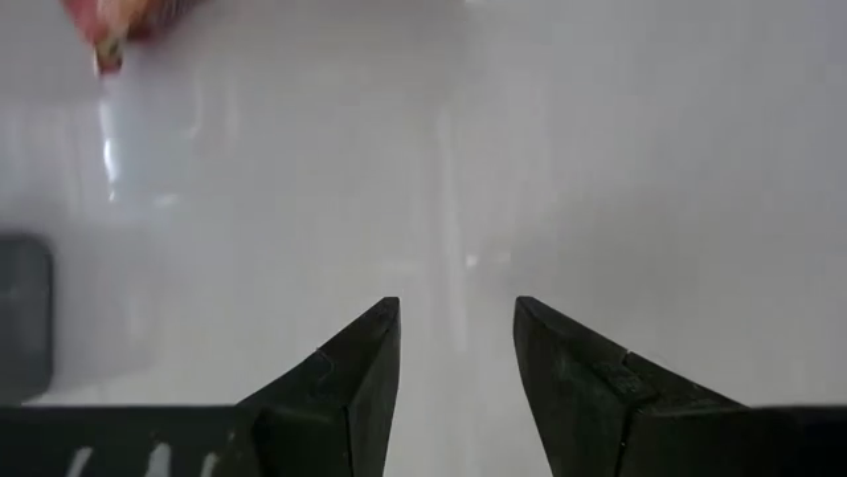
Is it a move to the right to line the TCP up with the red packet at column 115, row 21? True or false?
False

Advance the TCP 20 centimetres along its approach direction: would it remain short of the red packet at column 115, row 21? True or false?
False

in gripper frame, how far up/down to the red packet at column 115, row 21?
9.0 centimetres up

